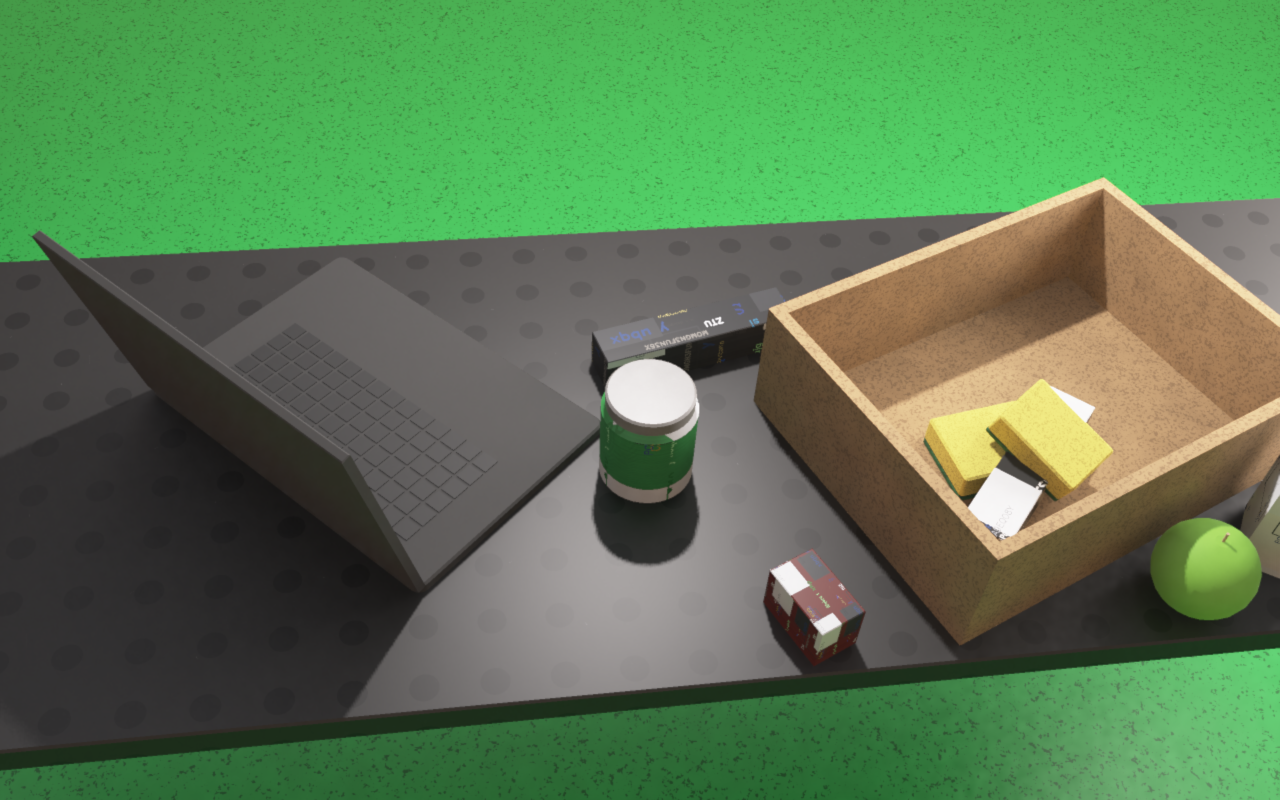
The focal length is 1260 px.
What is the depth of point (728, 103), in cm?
254.2
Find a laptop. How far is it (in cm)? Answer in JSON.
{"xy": [368, 395], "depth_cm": 114.6}
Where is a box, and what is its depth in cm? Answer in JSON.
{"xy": [688, 335], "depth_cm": 117.7}
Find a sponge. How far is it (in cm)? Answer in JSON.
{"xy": [1050, 439], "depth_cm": 106.9}
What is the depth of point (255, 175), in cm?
232.2
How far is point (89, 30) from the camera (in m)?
2.616
